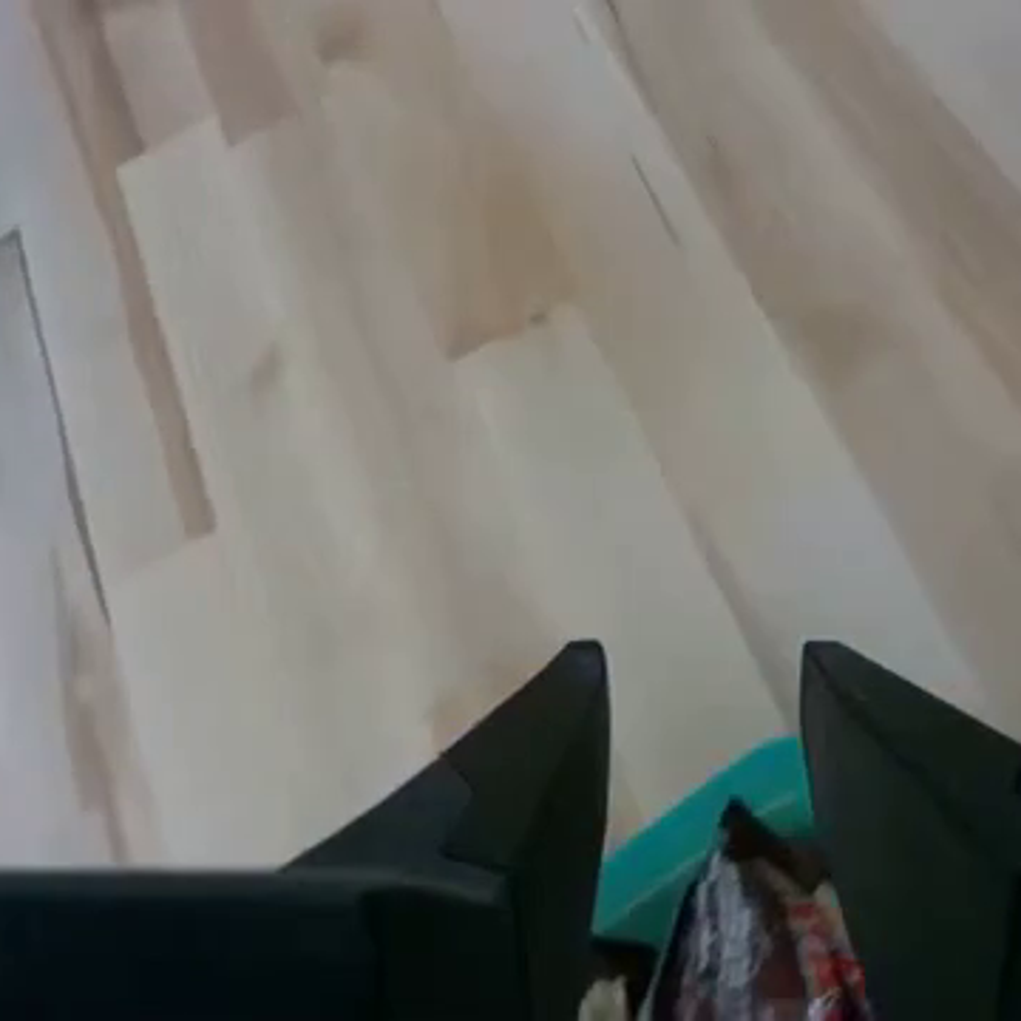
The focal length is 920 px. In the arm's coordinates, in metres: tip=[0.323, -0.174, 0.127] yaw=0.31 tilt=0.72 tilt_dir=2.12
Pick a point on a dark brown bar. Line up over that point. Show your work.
Dark brown bar: at (755, 923)
Going straight down, the gripper lands at: (767, 757)
Offset right in the picture ~ -0.004 m
Offset up in the picture ~ -0.035 m
Picture right, in the arm's axes = (cos(yaw), sin(yaw)) = (cos(0.31), sin(0.31)) = (0.952, 0.305)
Picture up, in the arm's axes = (-sin(yaw), cos(yaw)) = (-0.305, 0.952)
Move = offset right * picture right + offset up * picture up = -0.004 * (0.952, 0.305) + (-0.035) * (-0.305, 0.952) = (0.007, -0.035) m
Target = tip + move = (0.323, -0.174) + (0.007, -0.035) = (0.330, -0.209) m
Length of the move = sqrt(0.007**2 + (-0.035)**2) = 0.036 m
Lined up before moving (within 0.02 m)? 0.036 >= 0.02, so no
